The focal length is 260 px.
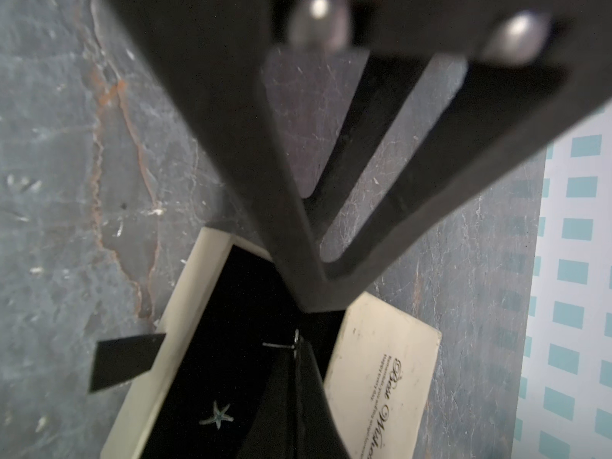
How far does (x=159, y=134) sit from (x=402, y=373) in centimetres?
14.4

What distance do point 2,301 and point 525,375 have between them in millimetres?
600

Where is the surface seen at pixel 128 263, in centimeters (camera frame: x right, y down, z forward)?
(-6.0, 1.1, 8.3)

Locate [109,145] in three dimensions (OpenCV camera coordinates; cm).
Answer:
(-6.3, -2.5, 7.7)

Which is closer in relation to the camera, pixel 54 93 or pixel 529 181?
pixel 54 93

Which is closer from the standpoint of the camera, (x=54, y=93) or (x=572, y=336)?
(x=54, y=93)

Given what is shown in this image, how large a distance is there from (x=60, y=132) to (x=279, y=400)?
9.4 centimetres

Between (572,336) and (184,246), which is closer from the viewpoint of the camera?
(184,246)

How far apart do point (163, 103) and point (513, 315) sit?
0.459m

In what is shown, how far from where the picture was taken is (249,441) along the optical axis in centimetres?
5.9

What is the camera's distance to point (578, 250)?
0.413m

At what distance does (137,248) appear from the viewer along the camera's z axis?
3.32 inches

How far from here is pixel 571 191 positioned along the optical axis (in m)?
0.427

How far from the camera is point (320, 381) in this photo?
0.076 metres

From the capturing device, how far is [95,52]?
7.3 centimetres

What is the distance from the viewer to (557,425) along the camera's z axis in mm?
406

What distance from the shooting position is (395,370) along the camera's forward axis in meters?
0.126

